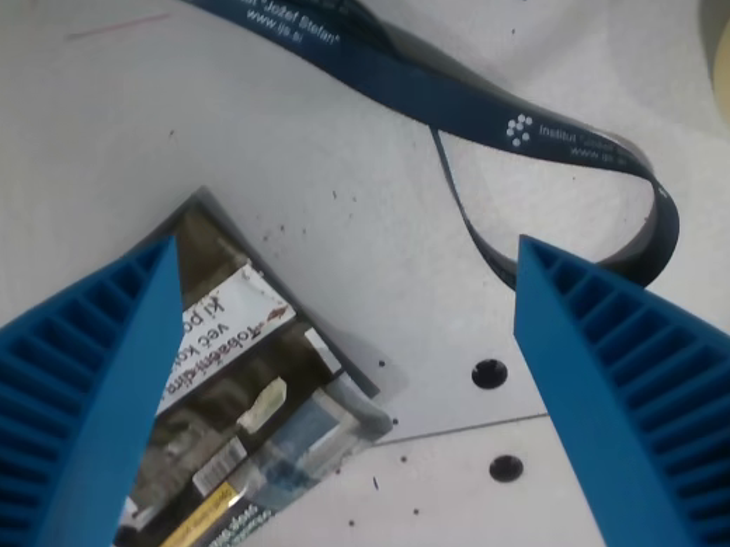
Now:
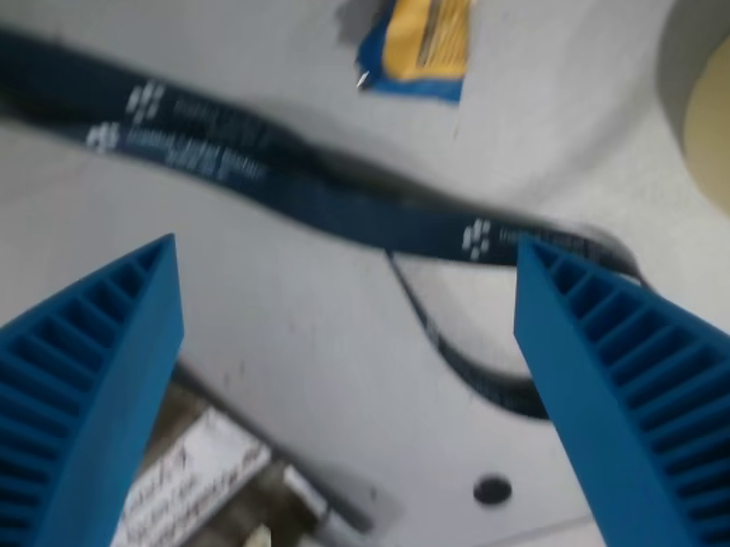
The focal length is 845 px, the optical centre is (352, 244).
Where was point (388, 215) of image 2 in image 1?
[444, 95]
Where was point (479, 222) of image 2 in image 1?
[522, 117]
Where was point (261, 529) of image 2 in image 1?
[278, 382]
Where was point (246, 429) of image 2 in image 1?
[275, 290]
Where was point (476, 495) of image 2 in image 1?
[474, 379]
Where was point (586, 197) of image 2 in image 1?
[620, 107]
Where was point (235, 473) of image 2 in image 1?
[260, 328]
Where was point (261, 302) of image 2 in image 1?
[310, 168]
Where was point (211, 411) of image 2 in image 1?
[246, 268]
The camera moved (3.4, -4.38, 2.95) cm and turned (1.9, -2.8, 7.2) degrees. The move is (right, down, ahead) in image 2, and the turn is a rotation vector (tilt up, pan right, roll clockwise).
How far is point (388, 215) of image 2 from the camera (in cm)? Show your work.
In image 1: (444, 95)
Lens distortion: small
Corrected for the turn = (444, 95) rotated by (-1.9, 2.8, -7.2) degrees = (468, 110)
Disparity in y = 110 − 215 = -105 px
Pixels from centre = 110 − 244 = -134 px
Depth = (focal length × move down − pixels from centre × move ahead) ÷ disparity = (845 × (-4.38) − (-134) × 2.95) ÷ (-105) = (-3701.1 − (-395.3)) ÷ (-105) = -3305.8 ÷ (-105) = 31.5 cm
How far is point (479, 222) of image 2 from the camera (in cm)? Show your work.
In image 1: (522, 117)
Lens distortion: small
Corrected for the turn = (522, 117) rotated by (-1.9, 2.8, -7.2) degrees = (549, 121)
Disparity in y = 121 − 222 = -101 px
Pixels from centre = 121 − 244 = -123 px
Depth = (focal length × move down − pixels from centre × move ahead) ÷ disparity = (845 × (-4.38) − (-123) × 2.95) ÷ (-101) = (-3701.1 − (-362.85)) ÷ (-101) = -3338.25 ÷ (-101) = 33.1 cm
